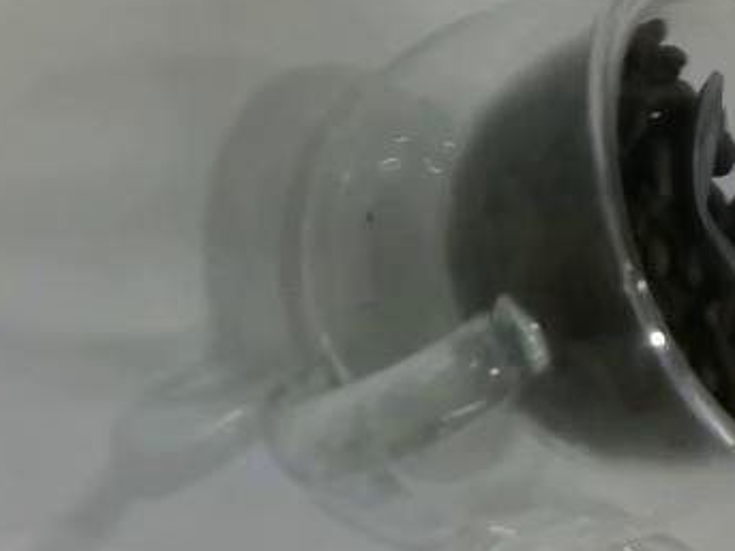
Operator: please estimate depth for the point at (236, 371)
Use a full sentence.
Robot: Measured from the camera, the point at (236, 371) is 22.9 cm away.
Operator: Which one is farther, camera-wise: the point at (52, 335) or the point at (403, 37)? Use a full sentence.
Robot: Between the point at (52, 335) and the point at (403, 37), the one lying at greater depth is the point at (403, 37).
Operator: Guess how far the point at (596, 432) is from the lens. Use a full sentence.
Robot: The distance from the camera to the point at (596, 432) is 20.6 cm.
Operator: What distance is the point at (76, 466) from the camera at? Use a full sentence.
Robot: The range from the camera to the point at (76, 466) is 20.2 cm.
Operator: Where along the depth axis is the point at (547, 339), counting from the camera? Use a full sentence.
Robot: The estimated depth of the point at (547, 339) from the camera is 20.2 cm.
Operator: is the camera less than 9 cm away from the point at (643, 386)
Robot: no
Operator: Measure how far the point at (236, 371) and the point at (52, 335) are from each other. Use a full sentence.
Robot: The point at (236, 371) and the point at (52, 335) are 3.6 cm apart.
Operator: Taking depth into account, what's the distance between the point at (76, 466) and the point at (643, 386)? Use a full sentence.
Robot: The point at (643, 386) lies at a distance from the point at (76, 466) of about 8.7 cm.
